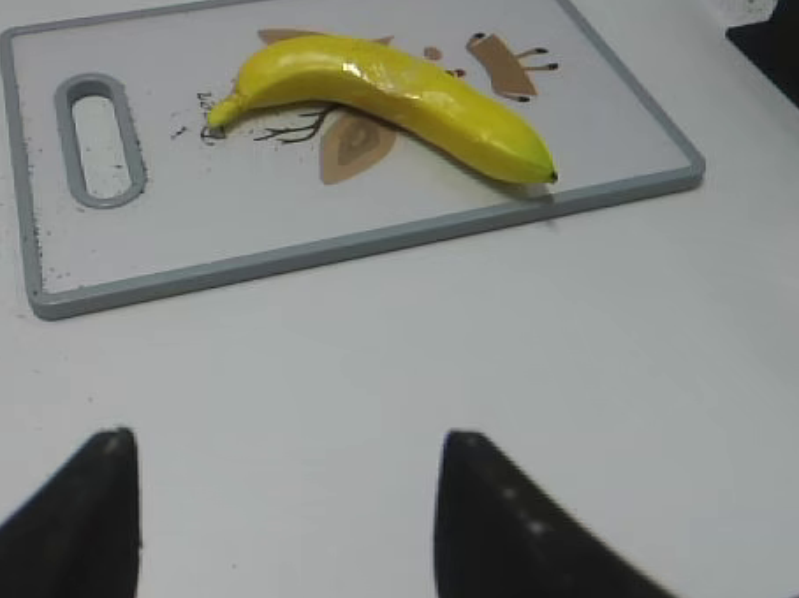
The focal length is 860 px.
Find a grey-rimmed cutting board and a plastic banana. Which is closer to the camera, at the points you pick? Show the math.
Grey-rimmed cutting board: pixel (57, 292), depth ≈ 42.3 cm
Plastic banana: pixel (393, 102), depth ≈ 46.8 cm
Depths: 42.3 < 46.8
Closer: grey-rimmed cutting board
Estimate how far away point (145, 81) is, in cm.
52.4
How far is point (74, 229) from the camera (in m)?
0.449
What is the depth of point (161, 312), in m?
0.418
